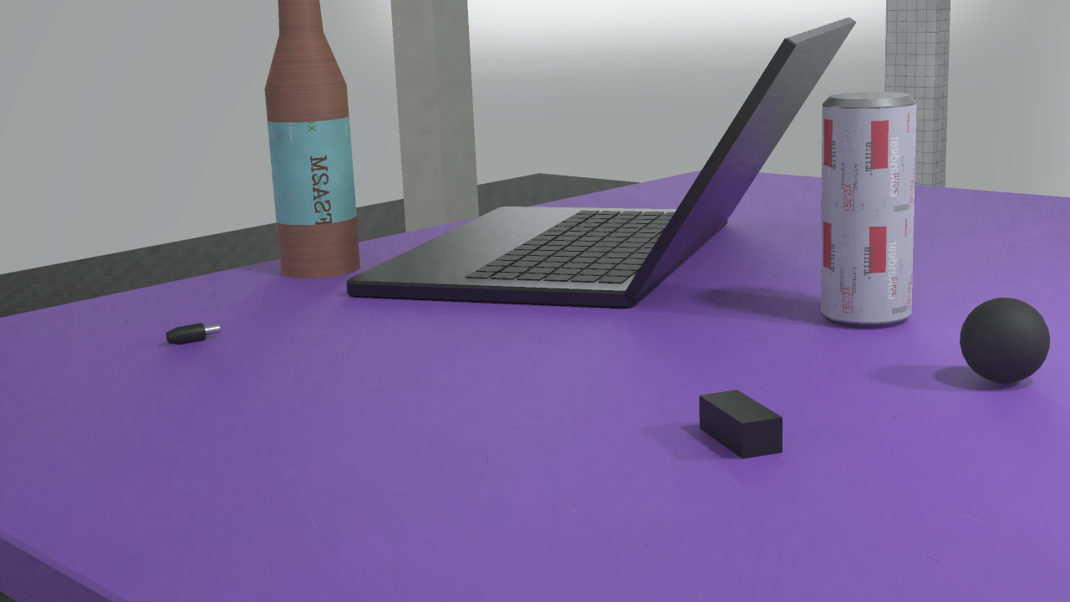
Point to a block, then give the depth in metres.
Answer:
(741, 424), 0.582 metres

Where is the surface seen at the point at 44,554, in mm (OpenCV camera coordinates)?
(-189, 98, 516)

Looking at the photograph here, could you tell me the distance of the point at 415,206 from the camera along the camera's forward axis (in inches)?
84.57

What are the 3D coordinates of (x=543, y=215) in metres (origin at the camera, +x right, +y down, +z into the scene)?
(0.007, -0.073, 1.142)

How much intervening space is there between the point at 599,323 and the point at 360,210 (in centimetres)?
541.9

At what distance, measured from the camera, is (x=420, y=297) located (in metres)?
0.903

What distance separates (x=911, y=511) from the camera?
52.1 cm

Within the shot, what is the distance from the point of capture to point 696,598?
17.97 inches

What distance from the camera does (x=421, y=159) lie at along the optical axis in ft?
6.936

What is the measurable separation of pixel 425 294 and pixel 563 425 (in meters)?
0.283

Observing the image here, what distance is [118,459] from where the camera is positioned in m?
0.619

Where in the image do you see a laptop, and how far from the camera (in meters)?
(609, 238), 1.022 meters

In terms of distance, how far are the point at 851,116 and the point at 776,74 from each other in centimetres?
5.7

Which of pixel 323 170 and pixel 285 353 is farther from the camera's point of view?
pixel 323 170

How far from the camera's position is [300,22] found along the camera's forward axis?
3.153ft

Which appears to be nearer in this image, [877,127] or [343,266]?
[877,127]

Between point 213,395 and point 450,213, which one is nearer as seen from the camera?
point 213,395

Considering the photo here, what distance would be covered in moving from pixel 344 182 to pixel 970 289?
44.7 centimetres

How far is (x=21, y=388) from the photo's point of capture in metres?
0.740
